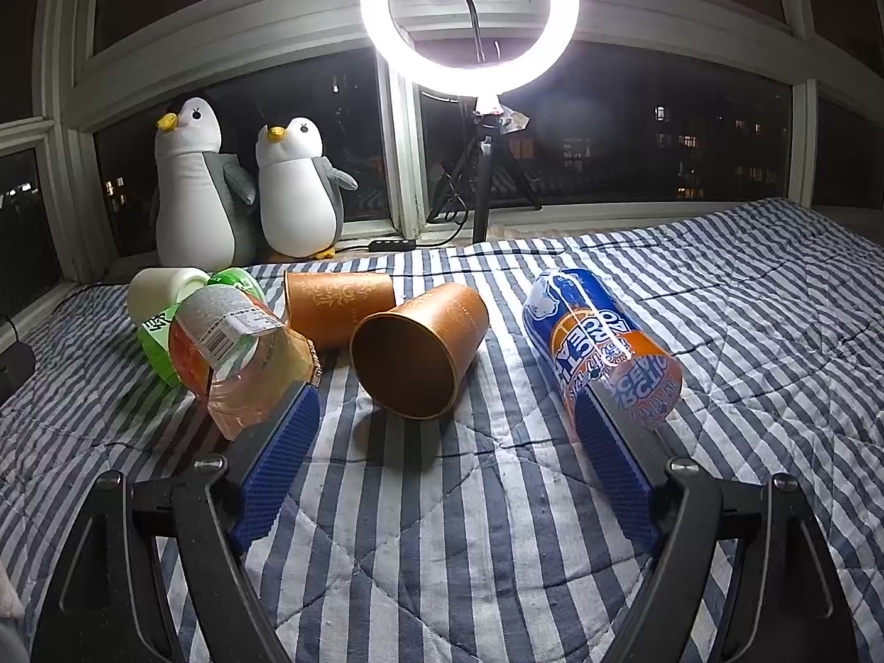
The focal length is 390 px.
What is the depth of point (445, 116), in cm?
56.2
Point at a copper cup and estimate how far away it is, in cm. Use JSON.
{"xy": [326, 306], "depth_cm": 27.6}
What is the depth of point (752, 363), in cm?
22.5
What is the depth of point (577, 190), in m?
0.637
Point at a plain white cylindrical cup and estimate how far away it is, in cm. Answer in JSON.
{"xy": [155, 290], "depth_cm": 30.5}
